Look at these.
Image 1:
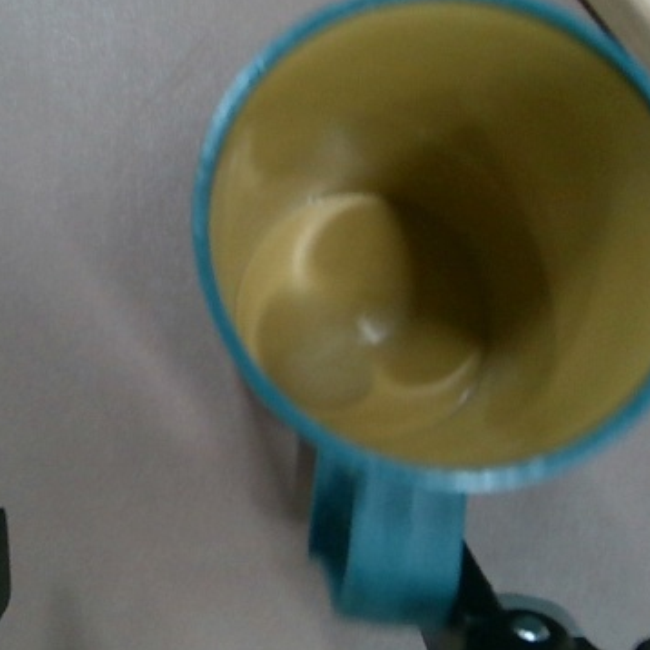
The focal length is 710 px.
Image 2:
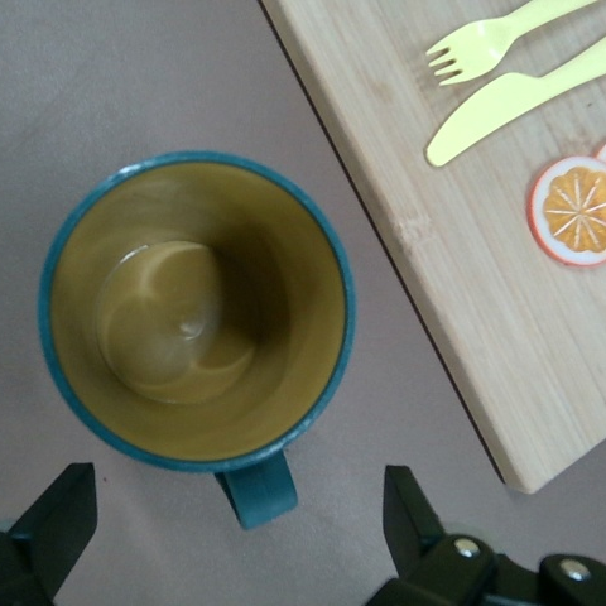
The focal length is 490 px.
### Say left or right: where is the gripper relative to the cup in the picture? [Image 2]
right

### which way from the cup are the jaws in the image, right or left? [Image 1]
left

